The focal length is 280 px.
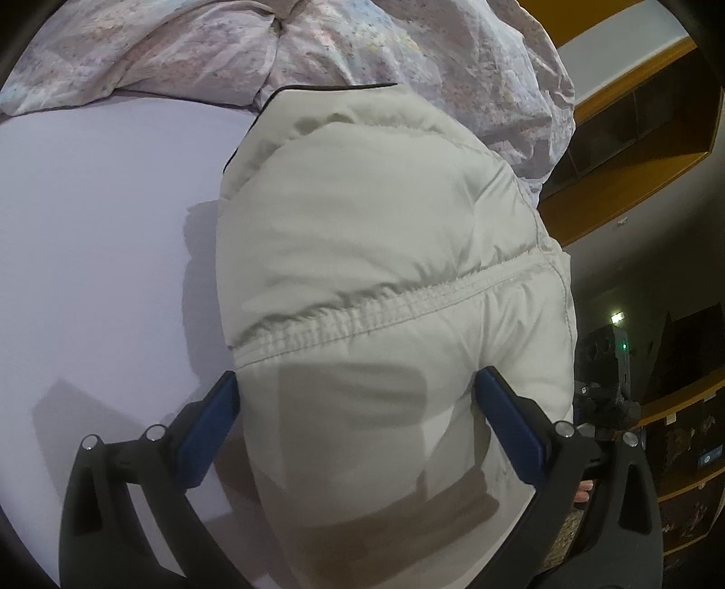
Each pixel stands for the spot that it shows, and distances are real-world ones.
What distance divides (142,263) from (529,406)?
0.580 feet

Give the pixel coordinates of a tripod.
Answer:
[606,362]

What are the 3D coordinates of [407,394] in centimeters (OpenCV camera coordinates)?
(1.5, 3.4, 9.0)

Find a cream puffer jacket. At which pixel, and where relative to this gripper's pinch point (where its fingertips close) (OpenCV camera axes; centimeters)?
(371, 235), offset (0.3, -5.5, -3.7)

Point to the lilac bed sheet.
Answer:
(100,235)

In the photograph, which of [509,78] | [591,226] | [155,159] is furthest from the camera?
[591,226]

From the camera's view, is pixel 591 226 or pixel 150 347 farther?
pixel 591 226

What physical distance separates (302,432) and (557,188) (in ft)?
5.64

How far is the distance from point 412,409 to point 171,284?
0.12 metres

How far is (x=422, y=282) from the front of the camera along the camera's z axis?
9.8cm

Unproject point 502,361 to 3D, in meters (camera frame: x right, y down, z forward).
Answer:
(0.060, 0.028, 0.106)

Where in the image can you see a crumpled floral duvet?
(317,45)

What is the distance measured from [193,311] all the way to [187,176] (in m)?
0.09

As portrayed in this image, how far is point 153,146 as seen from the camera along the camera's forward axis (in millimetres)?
128

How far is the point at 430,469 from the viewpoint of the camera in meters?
0.09

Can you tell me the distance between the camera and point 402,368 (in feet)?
0.29

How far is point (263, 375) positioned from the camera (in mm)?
92

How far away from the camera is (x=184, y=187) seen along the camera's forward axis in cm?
13.9

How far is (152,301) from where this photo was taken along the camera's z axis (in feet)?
0.34

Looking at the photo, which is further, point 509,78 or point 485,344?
point 509,78

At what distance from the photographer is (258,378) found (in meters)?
0.09
